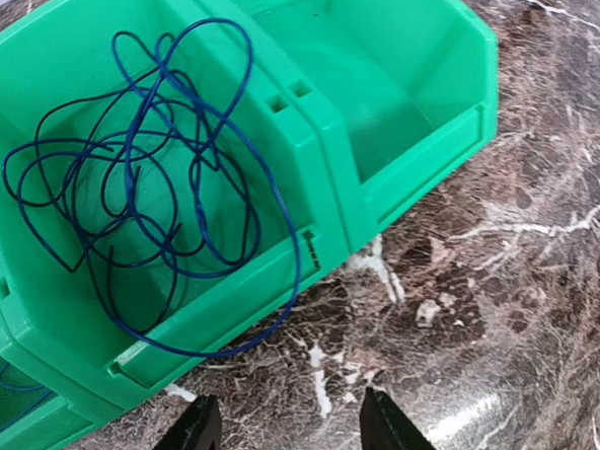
From this vantage point, how far off is the green bin at [322, 154]?
approximately 116 millimeters

Camera-to-surface at [481, 374] range?
approximately 177 millimeters

So how far away from us is the surface at [249, 378] in this picture?
approximately 163 millimeters

How far is the surface at [245, 397] from me, looking through this camera?
approximately 160 millimeters

Please tell me the depth of the surface at [482, 128] as seen from the camera.
approximately 173 millimeters

Is the gap between the camera and the surface at [322, 55] smaller than 340 millimeters? Answer yes or no.
yes

Checking: how far is the surface at [77, 32] from my camera right now?
approximately 134 millimeters

I'd like the distance from the camera to the surface at [111, 370].
approximately 110 millimeters

